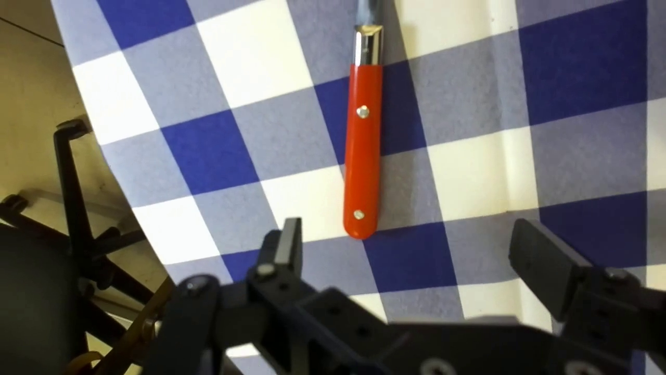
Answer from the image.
- How far off is the surface at (136, 175) from whoever took this picture?
- 220 mm
- Does the camera see the surface at (28, 163) from a shorter distance than the surface at (637, 303)?
- Nope
- What's the spatial distance between the surface at (455, 277) and the surface at (28, 163)?
- 1425 mm
